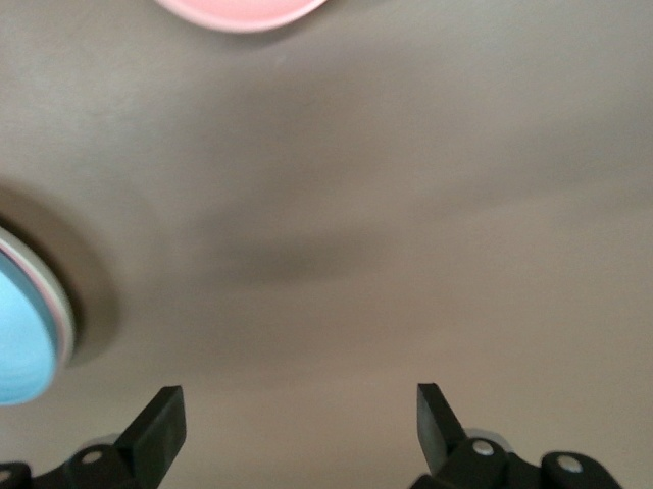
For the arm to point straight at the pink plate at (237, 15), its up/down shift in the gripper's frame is 182 millimeters up.
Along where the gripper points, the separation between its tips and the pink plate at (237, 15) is 78 millimeters.
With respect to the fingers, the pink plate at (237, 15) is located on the left.
